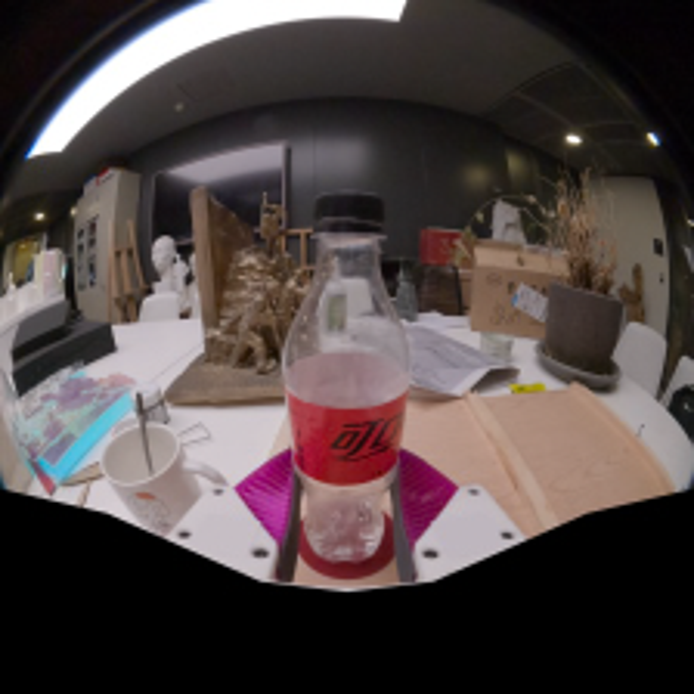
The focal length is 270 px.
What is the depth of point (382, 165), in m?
2.048
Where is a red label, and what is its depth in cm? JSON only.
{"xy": [333, 447], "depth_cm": 9.8}
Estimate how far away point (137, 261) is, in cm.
208.2
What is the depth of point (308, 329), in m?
0.094
